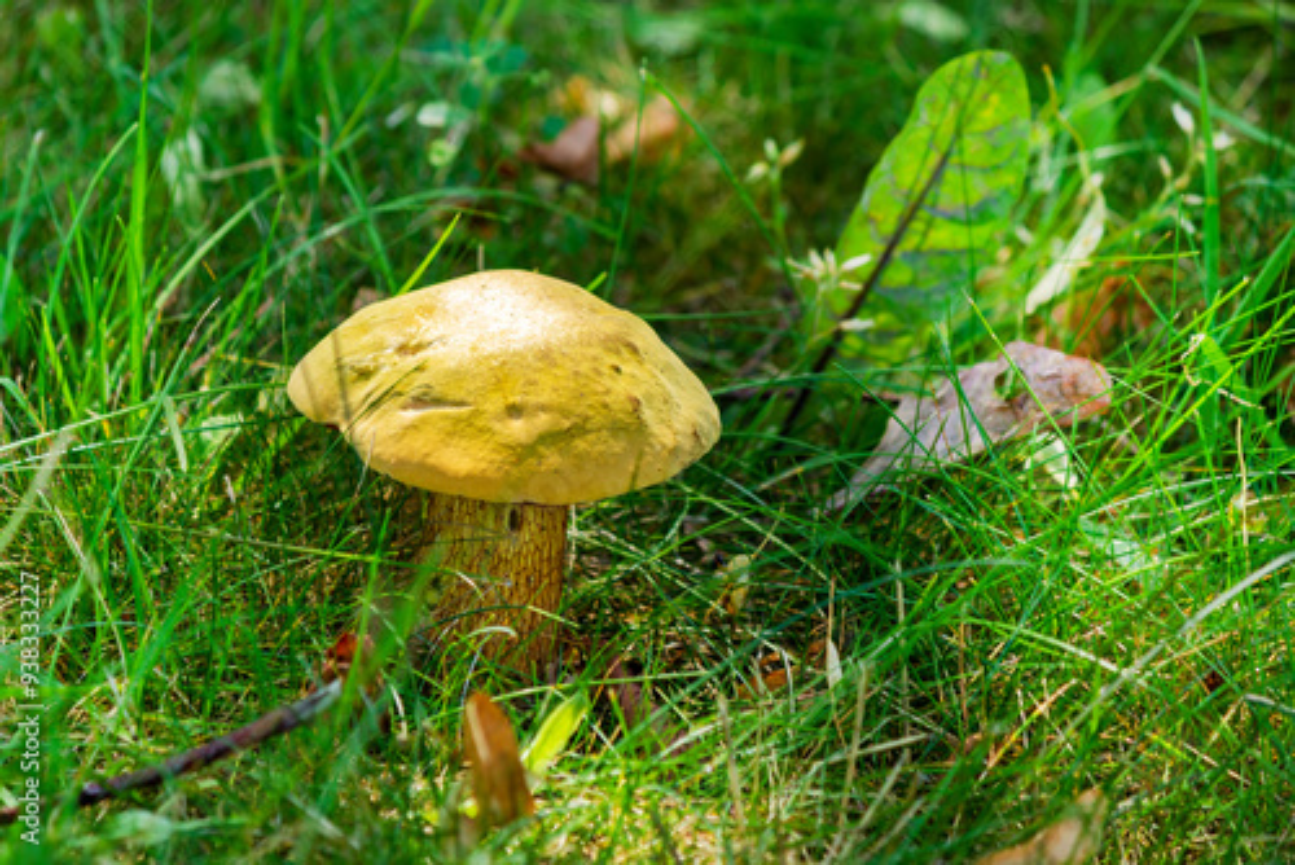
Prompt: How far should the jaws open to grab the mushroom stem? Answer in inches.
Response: roughly 1.4 inches

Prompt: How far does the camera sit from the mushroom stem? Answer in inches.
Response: roughly 15.4 inches

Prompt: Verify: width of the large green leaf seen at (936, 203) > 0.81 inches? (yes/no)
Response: yes

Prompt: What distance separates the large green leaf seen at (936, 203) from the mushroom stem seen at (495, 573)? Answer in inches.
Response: roughly 7.2 inches

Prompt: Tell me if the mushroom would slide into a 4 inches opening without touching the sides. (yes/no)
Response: yes

